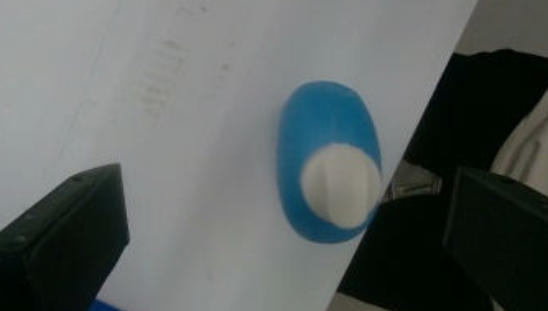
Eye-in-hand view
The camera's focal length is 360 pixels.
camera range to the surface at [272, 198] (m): 0.33
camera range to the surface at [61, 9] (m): 0.32
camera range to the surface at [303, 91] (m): 0.19
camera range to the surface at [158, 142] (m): 0.33
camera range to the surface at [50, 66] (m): 0.32
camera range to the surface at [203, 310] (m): 0.34
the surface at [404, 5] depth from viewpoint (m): 0.33
